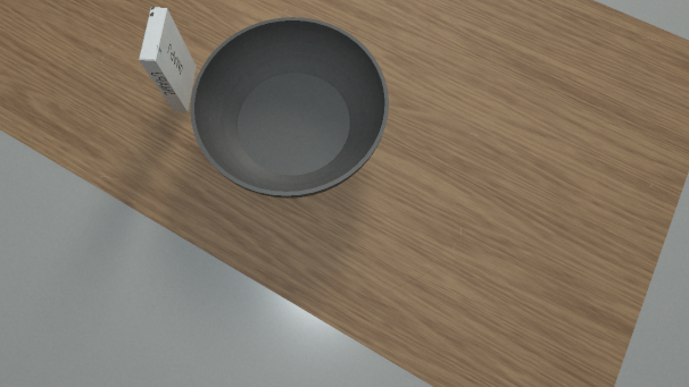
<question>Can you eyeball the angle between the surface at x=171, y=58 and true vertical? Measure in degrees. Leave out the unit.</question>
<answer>0</answer>
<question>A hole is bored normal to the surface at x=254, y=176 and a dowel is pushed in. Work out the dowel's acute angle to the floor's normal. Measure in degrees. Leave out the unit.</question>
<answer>45</answer>
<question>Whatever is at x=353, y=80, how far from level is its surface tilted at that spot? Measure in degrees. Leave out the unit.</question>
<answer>46</answer>
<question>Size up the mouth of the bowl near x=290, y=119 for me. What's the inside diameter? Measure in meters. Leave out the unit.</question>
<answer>0.134</answer>
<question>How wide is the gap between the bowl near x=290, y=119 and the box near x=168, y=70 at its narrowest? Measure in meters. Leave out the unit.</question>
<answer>0.015</answer>
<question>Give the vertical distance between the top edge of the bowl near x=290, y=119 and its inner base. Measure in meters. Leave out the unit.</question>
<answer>0.037</answer>
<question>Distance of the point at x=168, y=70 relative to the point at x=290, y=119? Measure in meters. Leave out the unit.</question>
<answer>0.095</answer>
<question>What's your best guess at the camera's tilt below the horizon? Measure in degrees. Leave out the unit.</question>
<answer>74</answer>
